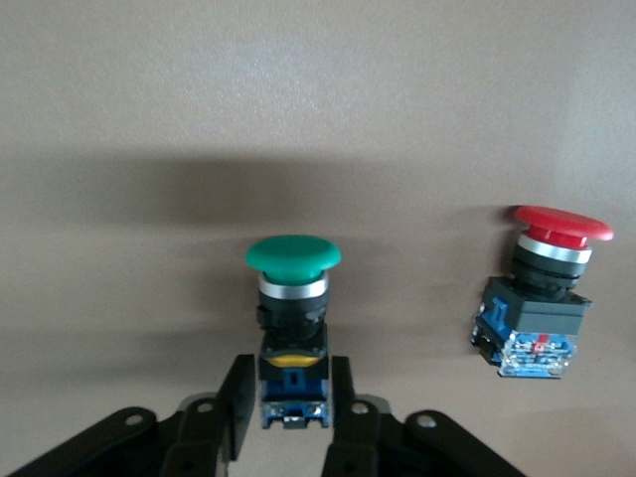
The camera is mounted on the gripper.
Query: distance from camera to the green-capped button (inches)? Reply in plain English.
Result: Along the camera's viewing axis, the green-capped button is 6.0 inches out.
